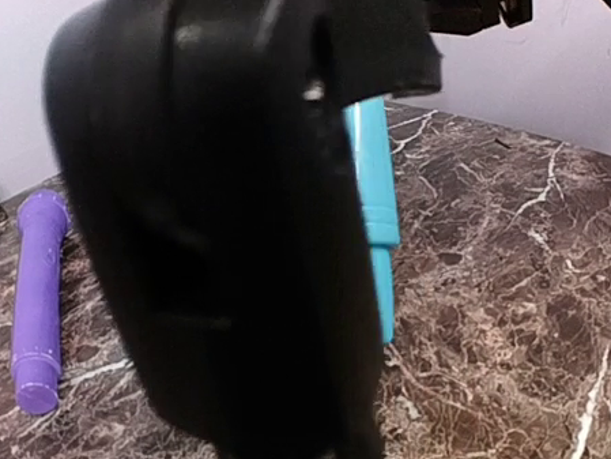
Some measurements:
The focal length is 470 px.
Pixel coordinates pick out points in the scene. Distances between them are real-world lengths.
How far is it from the spot at pixel 10,180 over to the spot at pixel 568,323?
Approximately 0.601 metres.
Let me check the distance from the spot at pixel 402,407 to the spot at pixel 40,17.
Just about 0.574 metres.
Quick one: depth of the spot at pixel 40,17?
Roughly 0.472 metres.
Work out how much farther the spot at pixel 33,281 lies from the camera than the spot at pixel 530,371 does.
Roughly 0.057 metres.
Which object has the greater depth, the spot at pixel 572,215 or the spot at pixel 10,180?
Looks like the spot at pixel 10,180.
